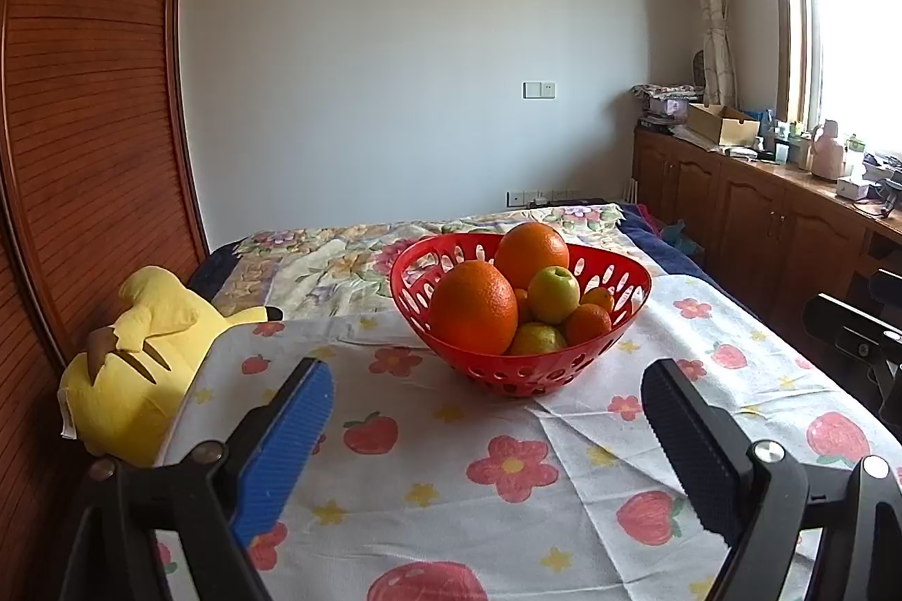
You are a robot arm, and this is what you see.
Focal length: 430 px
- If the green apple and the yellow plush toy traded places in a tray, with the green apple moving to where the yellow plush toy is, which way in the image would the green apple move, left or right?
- Left
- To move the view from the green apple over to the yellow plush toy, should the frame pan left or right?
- Left
